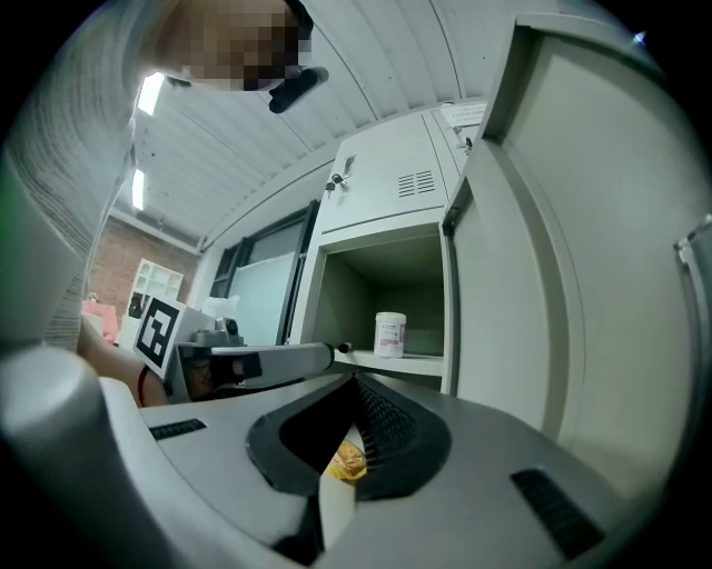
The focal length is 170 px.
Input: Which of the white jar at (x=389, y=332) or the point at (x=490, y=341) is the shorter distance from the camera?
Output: point at (x=490, y=341)
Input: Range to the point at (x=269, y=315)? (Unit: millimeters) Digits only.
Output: 1644
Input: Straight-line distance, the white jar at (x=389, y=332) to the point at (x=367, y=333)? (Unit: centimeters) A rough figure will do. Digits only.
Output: 34
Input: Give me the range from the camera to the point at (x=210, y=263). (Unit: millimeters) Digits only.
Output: 2955
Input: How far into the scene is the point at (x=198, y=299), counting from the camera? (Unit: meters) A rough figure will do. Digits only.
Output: 2.68
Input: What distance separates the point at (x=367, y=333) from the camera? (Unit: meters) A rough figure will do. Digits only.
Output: 0.60
